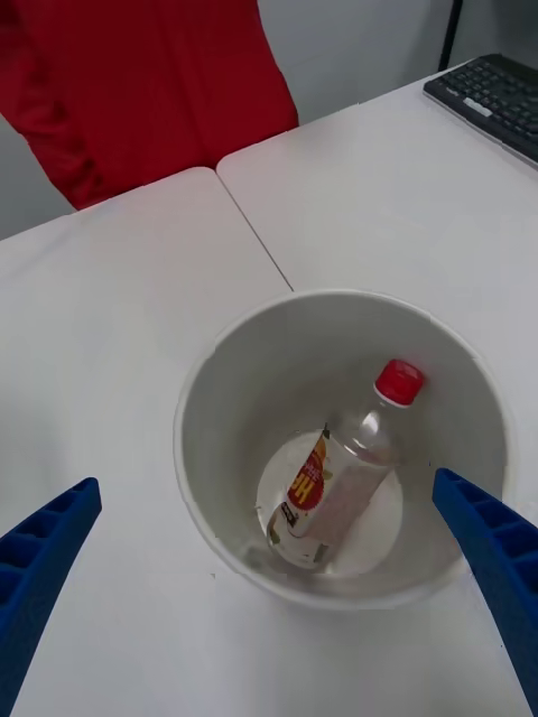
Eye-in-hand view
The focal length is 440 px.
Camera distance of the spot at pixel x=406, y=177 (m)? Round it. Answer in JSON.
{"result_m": 0.70}
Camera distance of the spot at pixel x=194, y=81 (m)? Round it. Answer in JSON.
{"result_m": 0.69}
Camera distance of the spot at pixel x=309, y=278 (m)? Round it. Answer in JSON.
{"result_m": 0.62}
